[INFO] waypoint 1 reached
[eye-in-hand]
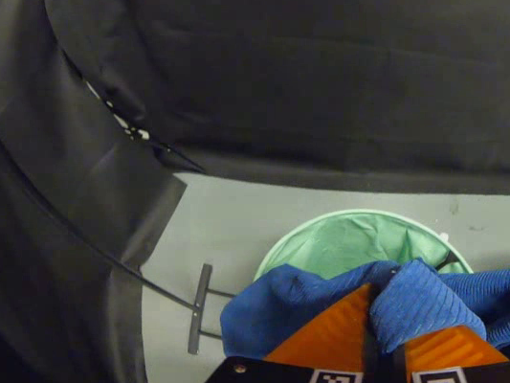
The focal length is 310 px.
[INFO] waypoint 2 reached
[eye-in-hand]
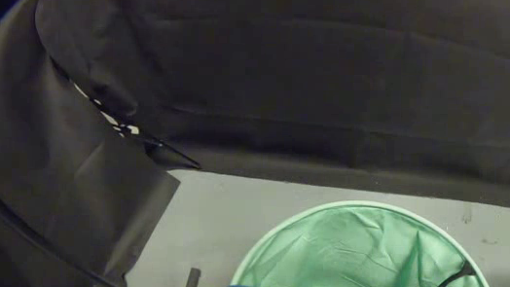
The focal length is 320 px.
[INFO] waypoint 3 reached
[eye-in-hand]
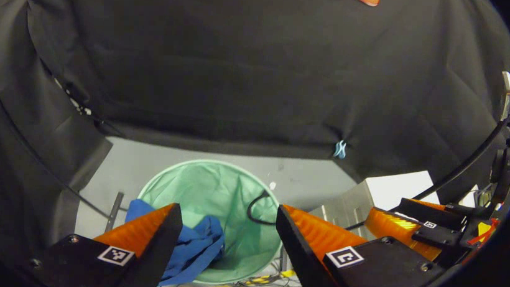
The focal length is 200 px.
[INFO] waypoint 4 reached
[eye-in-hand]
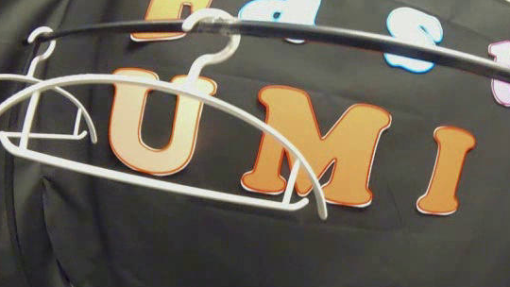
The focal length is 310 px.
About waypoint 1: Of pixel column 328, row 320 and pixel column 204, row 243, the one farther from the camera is pixel column 204, row 243.
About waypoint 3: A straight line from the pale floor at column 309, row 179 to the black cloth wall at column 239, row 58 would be 88 cm long.
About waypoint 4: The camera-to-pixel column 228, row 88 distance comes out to 73 cm.
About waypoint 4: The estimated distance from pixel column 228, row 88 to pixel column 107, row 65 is 37 cm.
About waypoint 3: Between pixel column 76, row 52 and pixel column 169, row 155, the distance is 71 cm.
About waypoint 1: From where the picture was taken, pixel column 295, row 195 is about 100 cm away.
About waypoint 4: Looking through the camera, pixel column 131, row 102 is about 74 cm away.
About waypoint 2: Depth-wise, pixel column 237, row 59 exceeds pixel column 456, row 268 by 32 cm.
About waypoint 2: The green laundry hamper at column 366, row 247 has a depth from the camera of 46 cm.
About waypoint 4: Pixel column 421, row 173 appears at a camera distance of 71 cm.
